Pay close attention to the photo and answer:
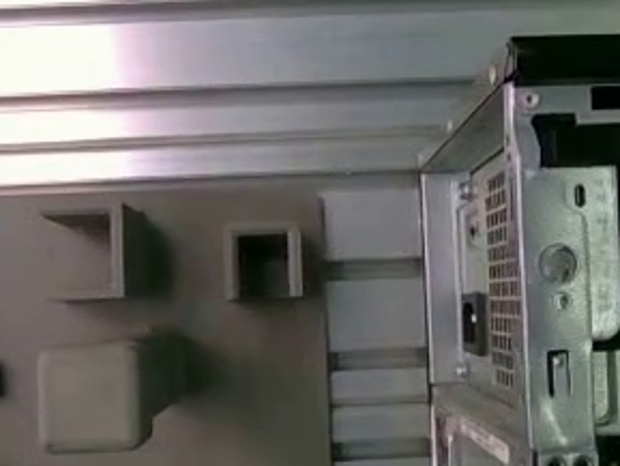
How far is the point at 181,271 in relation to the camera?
1.213 ft

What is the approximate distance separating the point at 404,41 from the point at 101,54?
0.135 metres

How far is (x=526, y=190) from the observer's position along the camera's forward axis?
207mm

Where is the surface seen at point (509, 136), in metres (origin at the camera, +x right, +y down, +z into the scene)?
(0.051, -0.024, 0.216)

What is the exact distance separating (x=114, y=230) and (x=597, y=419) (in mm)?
196

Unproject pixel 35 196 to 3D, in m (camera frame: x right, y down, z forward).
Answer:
(-0.119, -0.016, 0.371)

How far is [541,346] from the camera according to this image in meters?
0.205

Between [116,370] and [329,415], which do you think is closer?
[116,370]

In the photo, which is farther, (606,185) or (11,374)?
(11,374)

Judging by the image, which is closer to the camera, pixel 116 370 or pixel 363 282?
pixel 116 370

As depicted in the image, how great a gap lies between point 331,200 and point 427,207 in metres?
0.043

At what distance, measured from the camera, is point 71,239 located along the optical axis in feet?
1.213

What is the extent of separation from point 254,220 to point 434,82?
102 mm

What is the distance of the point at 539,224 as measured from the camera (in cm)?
20.7

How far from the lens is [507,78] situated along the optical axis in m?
0.216

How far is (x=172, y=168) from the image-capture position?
0.379m

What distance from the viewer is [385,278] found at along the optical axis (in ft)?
1.239

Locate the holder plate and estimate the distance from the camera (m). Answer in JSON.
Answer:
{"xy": [258, 462], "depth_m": 0.364}
